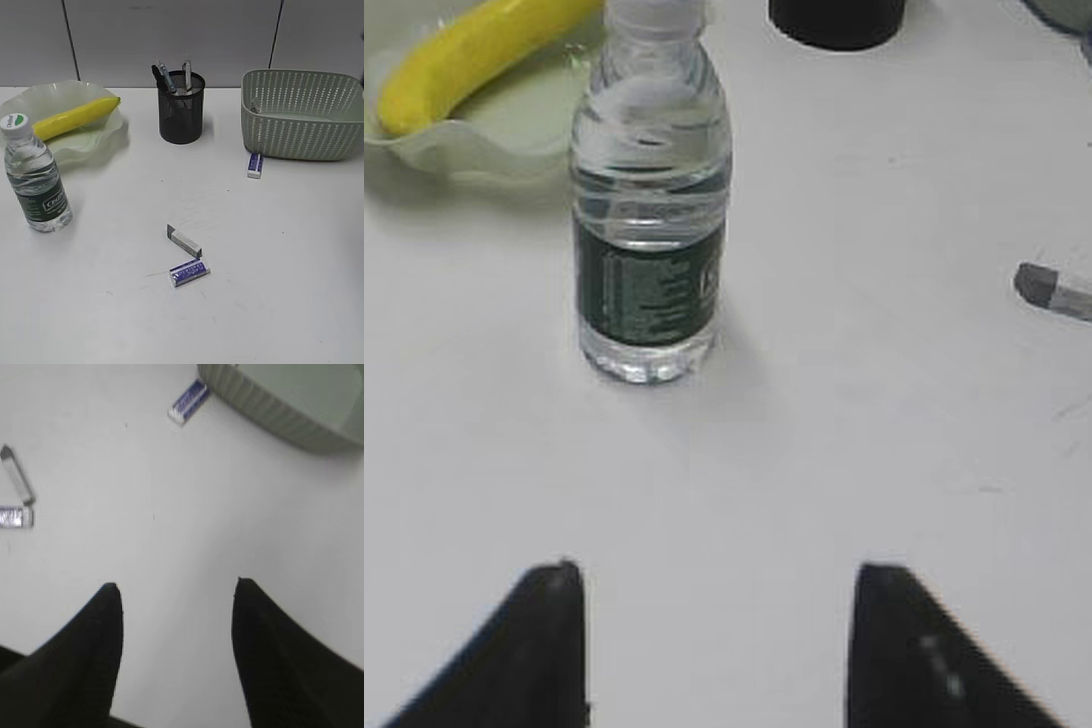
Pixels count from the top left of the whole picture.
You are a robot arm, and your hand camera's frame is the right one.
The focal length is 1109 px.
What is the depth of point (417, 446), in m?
0.425
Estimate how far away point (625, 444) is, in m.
0.432
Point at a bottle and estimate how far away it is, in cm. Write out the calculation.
Pixel: (649, 184)
Endpoints: (570, 164), (731, 164)
Apparent size = 731 - 570 = 161 px
Physical size ≈ 5.5 cm
Distance = focal length * physical size / apparent size = 1109 * 5.5 / 161 = 37.9 cm
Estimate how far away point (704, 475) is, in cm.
42.4
